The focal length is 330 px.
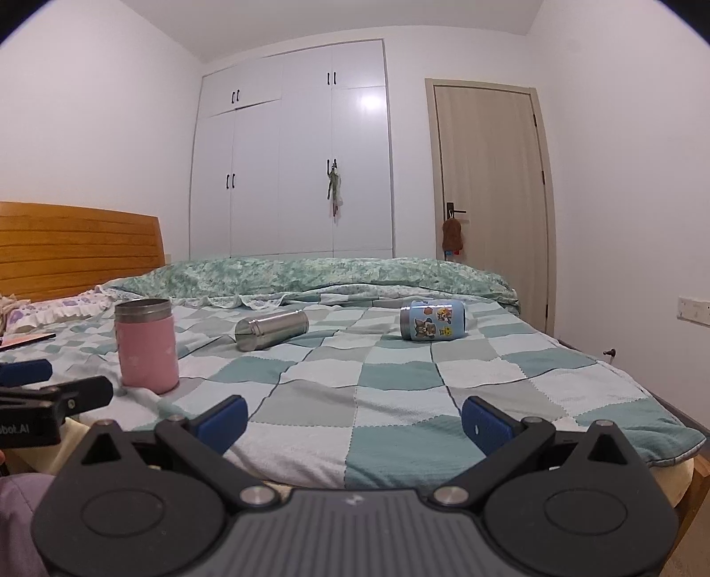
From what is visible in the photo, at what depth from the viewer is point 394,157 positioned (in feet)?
7.14

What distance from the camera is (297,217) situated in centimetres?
234.7

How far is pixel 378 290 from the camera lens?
1097 mm

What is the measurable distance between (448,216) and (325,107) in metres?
1.28

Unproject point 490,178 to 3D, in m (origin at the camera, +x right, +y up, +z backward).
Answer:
(0.970, 1.028, -2.095)

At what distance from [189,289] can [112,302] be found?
360mm

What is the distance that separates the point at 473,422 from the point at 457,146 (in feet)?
8.09

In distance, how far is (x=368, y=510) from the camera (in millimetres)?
52

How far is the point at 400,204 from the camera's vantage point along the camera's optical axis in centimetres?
222.6

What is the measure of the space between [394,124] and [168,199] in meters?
1.84

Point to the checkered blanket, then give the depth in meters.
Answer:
(400, 377), 0.395 meters

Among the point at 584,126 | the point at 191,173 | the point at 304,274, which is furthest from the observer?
the point at 191,173

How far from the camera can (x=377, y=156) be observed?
2.19m

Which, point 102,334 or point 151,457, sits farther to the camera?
point 102,334

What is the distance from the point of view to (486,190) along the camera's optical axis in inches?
83.27

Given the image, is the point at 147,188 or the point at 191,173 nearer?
the point at 147,188

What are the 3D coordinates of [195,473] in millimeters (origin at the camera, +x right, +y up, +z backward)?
(-36, -34, -62)

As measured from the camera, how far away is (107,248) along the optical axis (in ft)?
5.06
